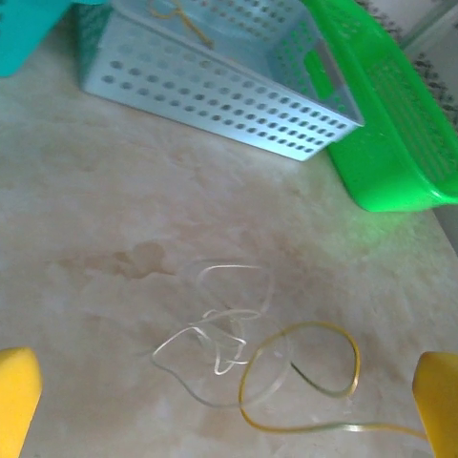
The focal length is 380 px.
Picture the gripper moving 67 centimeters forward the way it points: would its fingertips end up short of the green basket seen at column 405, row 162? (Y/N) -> N
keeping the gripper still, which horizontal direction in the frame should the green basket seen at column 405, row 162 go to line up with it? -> left
